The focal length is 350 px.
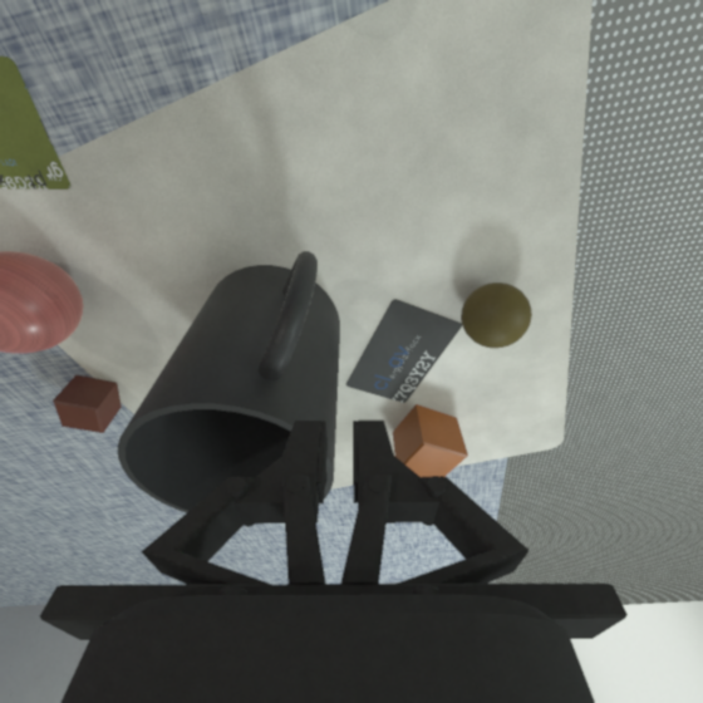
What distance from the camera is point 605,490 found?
7.002 feet

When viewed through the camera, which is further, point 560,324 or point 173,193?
point 560,324

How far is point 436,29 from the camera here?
0.479ft

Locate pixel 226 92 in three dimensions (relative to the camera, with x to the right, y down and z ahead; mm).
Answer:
(-57, -119, 159)

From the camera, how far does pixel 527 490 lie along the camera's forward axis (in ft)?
7.00

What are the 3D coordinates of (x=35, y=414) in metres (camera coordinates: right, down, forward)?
(-0.272, 0.055, 0.300)

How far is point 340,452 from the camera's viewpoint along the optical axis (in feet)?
1.09

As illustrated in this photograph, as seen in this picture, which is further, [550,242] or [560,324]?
[560,324]

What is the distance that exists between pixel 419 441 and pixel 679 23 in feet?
4.08

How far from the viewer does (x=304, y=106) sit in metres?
0.16

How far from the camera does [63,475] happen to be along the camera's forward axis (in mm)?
359

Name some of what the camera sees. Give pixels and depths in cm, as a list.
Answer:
- cube [429, 442]: 26.1 cm
- mug [237, 382]: 13.4 cm
- block [88, 403]: 25.3 cm
- card [402, 350]: 25.4 cm
- ball [496, 315]: 19.3 cm

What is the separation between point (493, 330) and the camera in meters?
0.20

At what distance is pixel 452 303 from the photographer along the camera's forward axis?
0.23 meters

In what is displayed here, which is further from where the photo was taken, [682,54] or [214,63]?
[682,54]

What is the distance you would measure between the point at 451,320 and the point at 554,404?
132 millimetres

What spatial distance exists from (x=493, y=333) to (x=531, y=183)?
0.264 feet

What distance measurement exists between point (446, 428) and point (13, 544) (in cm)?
59.0
